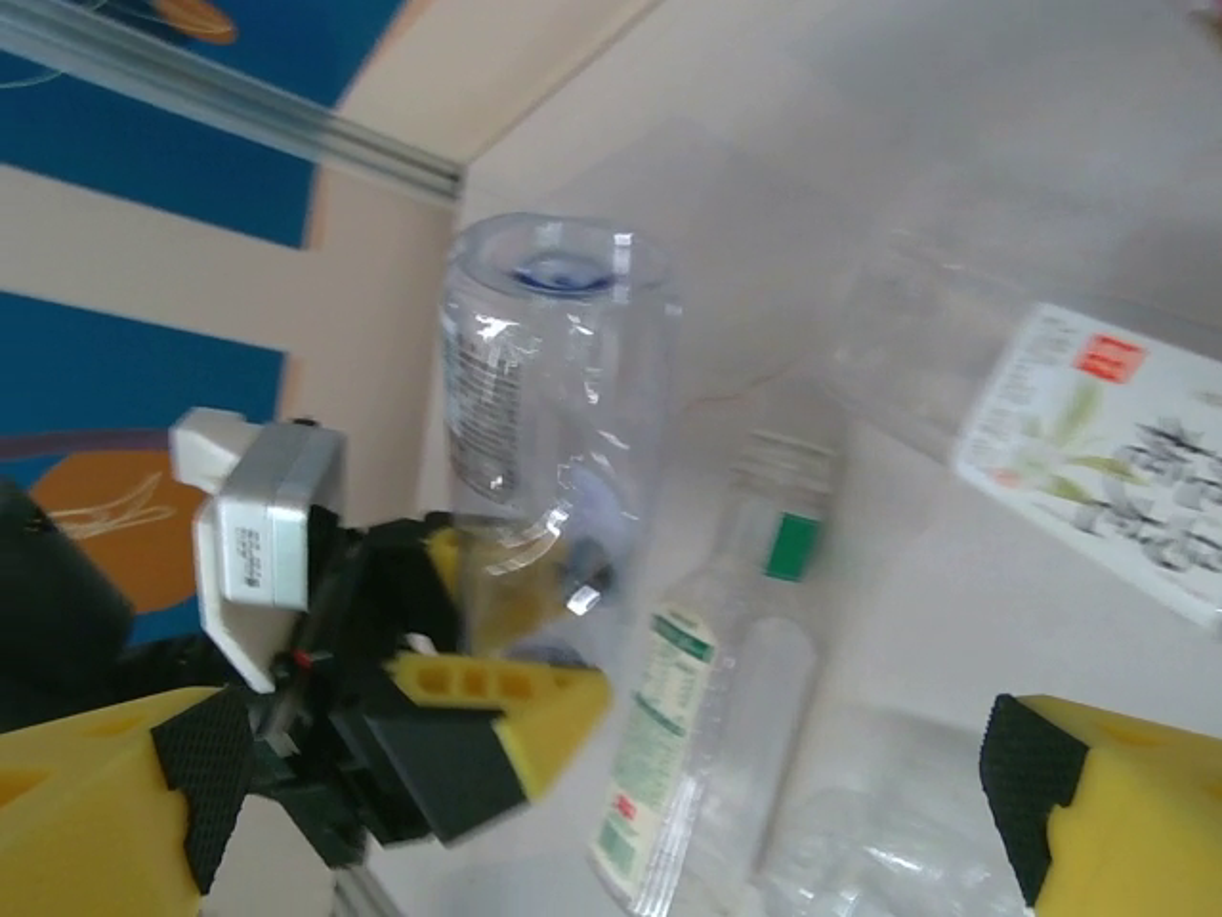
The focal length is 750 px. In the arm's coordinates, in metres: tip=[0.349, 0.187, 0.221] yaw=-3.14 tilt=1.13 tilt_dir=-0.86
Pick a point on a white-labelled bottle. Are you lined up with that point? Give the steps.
White-labelled bottle: pixel (1127, 459)
Going straight down, the gripper lands at: (1209, 705)
Offset right in the picture ≈ 0.009 m (measured in the arm's xy plane; from this camera angle, the point appears left of the landing spot)
Offset up in the picture ≈ 0.061 m
Picture right, in the arm's axes = (cos(yaw), sin(yaw)) = (cos(-3.14), sin(-3.14)) = (-1.000, -0.002)
Picture up, in the arm's axes = (-sin(yaw), cos(yaw)) = (0.002, -1.000)
Move = offset right × picture right + offset up × picture up = 0.009 × (-1.000, -0.002) + 0.061 × (0.002, -1.000) = (-0.009, -0.061) m
Goal = tip + move = (0.349, 0.187) + (-0.009, -0.061) = (0.340, 0.126) m
Length of the move = √((-0.009)² + (-0.061)²) = 0.062 m
Lined up (within 0.02 m)? 0.062 ≥ 0.02, so no
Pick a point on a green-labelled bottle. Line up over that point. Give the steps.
Green-labelled bottle: pixel (711, 736)
Going straight down, the gripper lands at: (1209, 705)
Offset right in the picture ≈ -0.140 m
Offset up in the picture ≈ -0.014 m
Picture right, in the arm's axes = (cos(yaw), sin(yaw)) = (cos(-3.14), sin(-3.14)) = (-1.000, -0.002)
Picture up, in the arm's axes = (-sin(yaw), cos(yaw)) = (0.002, -1.000)
Move = offset right × picture right + offset up × picture up = -0.140 × (-1.000, -0.002) + (-0.014) × (0.002, -1.000) = (0.140, 0.014) m
Goal = tip + move = (0.349, 0.187) + (0.140, 0.014) = (0.489, 0.201) m
Length of the move = √(0.140² + 0.014²) = 0.141 m
Lined up already (within 0.02 m)? 0.141 ≥ 0.02, so no
